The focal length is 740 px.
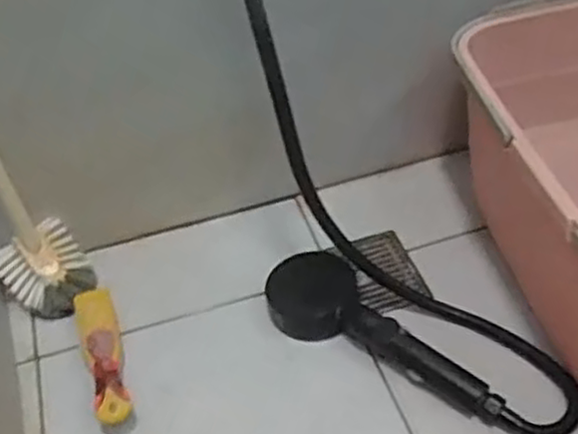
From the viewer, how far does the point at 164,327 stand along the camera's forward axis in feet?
2.432

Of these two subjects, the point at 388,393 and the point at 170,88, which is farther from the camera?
the point at 170,88

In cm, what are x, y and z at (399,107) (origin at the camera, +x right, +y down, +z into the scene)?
(12.7, -12.6, 85.7)

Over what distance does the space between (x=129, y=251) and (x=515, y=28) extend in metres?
0.480

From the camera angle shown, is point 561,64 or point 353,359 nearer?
point 353,359

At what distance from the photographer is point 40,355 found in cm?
73.1

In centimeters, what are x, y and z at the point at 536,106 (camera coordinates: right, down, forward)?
(27.0, -12.0, 81.0)

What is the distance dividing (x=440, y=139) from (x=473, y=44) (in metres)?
0.160

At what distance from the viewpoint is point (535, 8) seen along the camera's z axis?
0.756 meters

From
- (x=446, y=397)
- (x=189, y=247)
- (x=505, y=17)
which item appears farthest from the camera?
(x=189, y=247)

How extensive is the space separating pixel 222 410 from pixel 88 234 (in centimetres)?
28.4

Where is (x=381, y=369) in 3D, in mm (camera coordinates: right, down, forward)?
(84, 139, 672)

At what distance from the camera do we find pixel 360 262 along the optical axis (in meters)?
0.697

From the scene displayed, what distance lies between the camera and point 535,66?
78.5 cm

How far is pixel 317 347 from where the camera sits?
70.4cm

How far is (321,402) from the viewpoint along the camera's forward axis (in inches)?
26.26

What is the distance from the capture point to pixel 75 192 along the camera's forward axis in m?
0.818

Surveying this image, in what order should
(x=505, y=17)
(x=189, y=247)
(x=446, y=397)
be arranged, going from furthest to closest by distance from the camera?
(x=189, y=247) → (x=505, y=17) → (x=446, y=397)

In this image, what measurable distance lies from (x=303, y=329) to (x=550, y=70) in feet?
1.264

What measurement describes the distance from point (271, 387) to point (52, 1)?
1.348 ft

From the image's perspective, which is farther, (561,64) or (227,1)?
(561,64)

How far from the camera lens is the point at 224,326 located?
28.86 inches

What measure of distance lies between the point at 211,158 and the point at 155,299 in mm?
181
